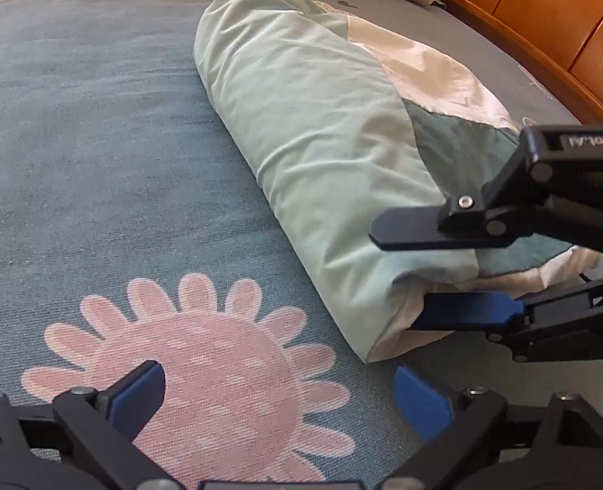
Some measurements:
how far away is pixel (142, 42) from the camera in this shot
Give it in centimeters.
Approximately 36.9 centimeters.
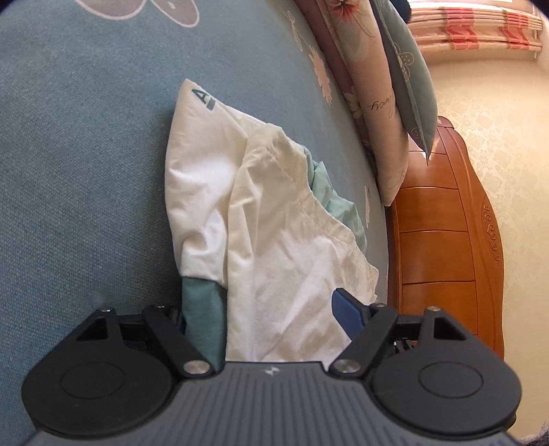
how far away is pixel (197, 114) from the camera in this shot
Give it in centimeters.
Approximately 12.2 centimeters.
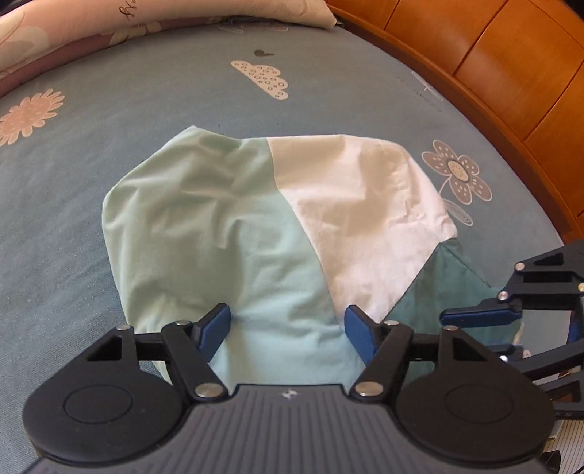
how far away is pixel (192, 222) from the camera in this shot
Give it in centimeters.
Approximately 14.7 centimeters.
